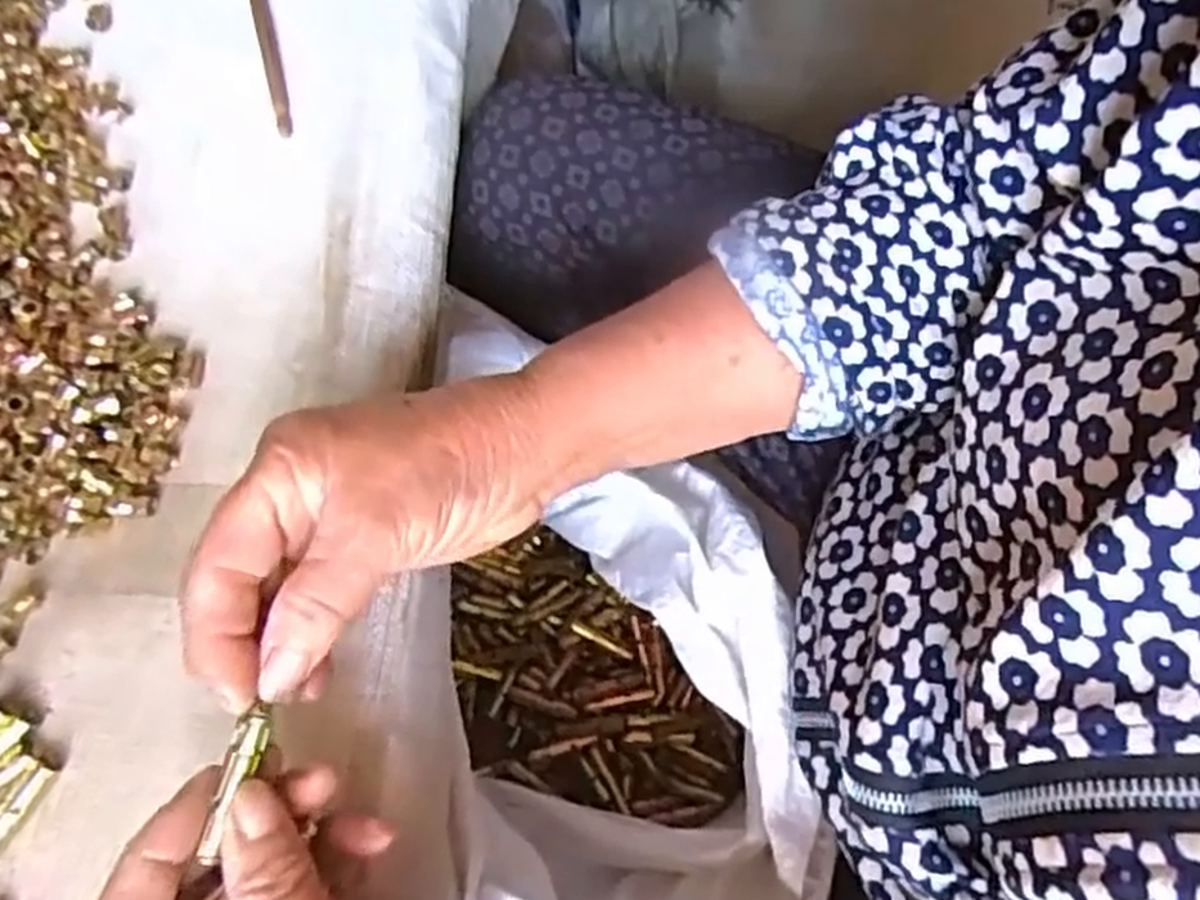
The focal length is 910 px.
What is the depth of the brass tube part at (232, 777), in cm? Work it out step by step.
Endpoints: (264, 705), (201, 867)
True span ~ 4.9 cm
Apparent span = sqrt((264 - 201)**2 + (867 - 705)**2) = 174 px
Distance from the camera = focal length * true span / apparent span = 910 * 4.9 / 174 = 25.6 cm
